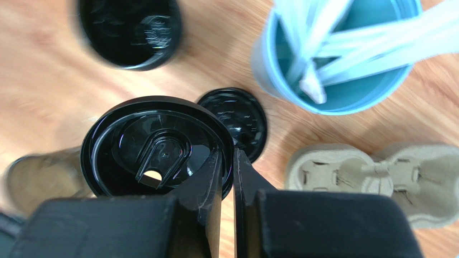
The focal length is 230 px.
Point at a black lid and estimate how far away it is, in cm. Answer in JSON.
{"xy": [158, 134], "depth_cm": 14.6}
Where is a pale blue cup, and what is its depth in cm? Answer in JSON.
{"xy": [354, 95], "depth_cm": 18.7}
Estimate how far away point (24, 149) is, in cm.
34.4
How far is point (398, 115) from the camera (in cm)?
32.0
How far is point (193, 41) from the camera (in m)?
0.308
